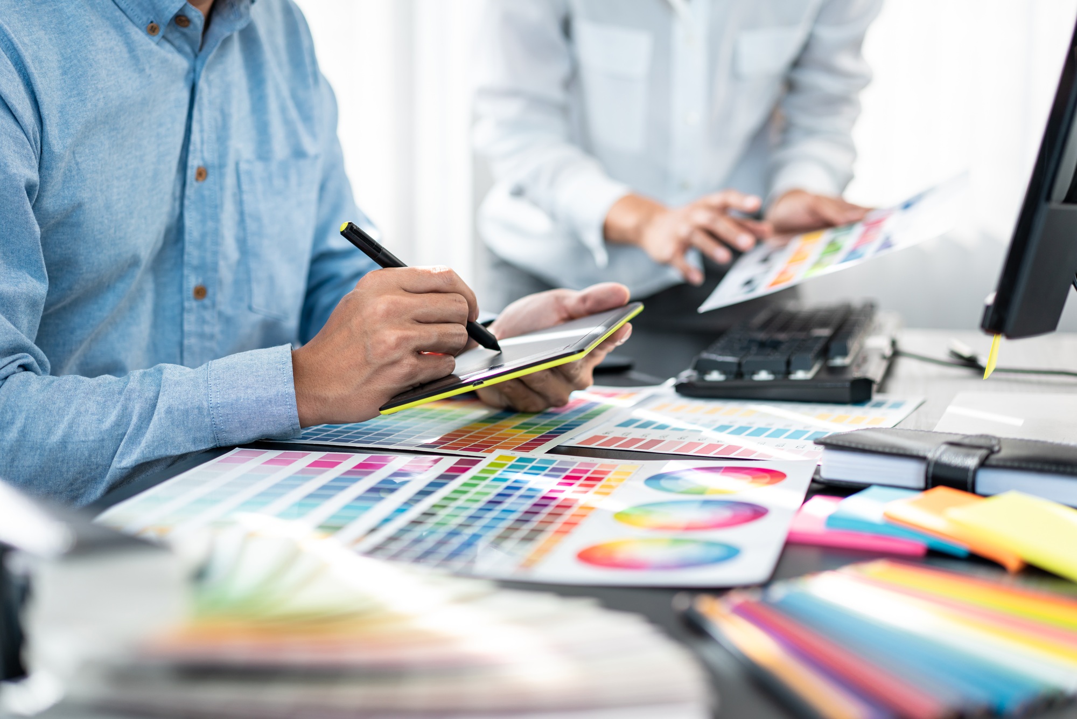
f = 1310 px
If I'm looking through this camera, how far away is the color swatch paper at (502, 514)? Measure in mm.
753

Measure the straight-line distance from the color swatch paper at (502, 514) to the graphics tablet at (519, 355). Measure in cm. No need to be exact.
19

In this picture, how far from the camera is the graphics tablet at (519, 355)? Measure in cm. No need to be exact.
92

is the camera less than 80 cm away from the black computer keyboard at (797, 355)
No

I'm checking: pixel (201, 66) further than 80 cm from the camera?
Yes

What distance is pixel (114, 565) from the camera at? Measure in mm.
585

